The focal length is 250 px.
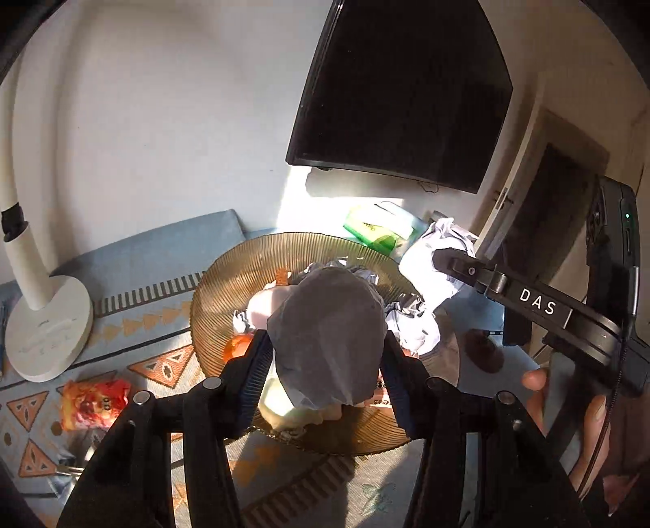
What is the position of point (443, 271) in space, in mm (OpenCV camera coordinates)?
(87, 0, 163)

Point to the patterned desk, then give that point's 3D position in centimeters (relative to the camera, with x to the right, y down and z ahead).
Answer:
(154, 260), at (-23.5, -1.5, 29.5)

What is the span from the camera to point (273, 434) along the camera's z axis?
133 mm

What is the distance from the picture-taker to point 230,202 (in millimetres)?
375

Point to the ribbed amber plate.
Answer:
(228, 293)

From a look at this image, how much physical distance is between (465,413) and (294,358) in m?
0.068

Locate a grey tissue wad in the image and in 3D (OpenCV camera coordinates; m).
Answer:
(327,333), at (0.002, 0.024, 0.096)

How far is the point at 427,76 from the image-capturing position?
0.309 m

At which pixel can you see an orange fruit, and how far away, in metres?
(238, 347), 0.190 metres

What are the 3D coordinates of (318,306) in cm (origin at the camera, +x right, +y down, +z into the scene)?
(-0.2, 1.4, 10.1)

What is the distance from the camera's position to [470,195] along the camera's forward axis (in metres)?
1.209

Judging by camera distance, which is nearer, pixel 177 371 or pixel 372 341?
pixel 372 341

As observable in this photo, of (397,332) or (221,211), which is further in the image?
(221,211)

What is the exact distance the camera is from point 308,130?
267mm

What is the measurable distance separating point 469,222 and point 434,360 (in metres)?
1.680

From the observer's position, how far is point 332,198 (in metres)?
0.527

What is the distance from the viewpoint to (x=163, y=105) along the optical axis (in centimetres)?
21.0

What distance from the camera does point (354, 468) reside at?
17.3 centimetres

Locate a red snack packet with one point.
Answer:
(96,402)

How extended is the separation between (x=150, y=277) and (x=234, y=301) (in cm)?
13.9

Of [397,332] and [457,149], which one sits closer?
[397,332]

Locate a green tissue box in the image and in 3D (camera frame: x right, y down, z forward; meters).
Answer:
(378,230), at (0.114, -0.083, 0.492)

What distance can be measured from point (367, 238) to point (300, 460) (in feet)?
1.397
